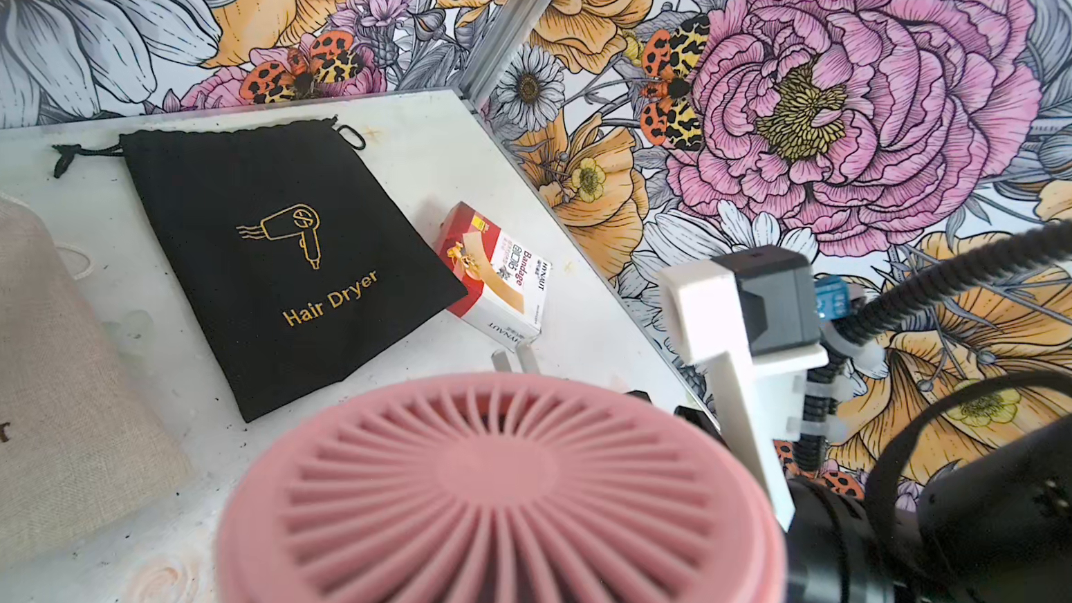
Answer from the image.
The real-world width of the red bandage box at pixel (503, 275) is close to 13.6 centimetres.
Edge to edge, the black pouch at pixel (310, 272) spans 19.7 centimetres.
Between the black pouch at pixel (310, 272) and the beige pouch at pixel (10, 444), the one lying at greater depth is the black pouch.
